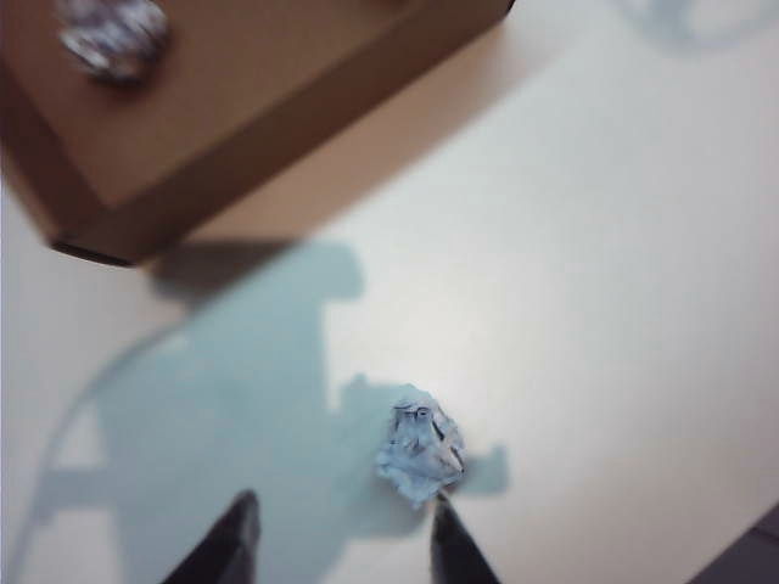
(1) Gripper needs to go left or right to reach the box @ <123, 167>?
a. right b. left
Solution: b
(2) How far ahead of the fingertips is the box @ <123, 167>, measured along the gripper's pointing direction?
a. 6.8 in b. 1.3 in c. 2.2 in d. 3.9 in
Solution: a
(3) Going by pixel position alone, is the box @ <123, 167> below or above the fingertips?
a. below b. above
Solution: b
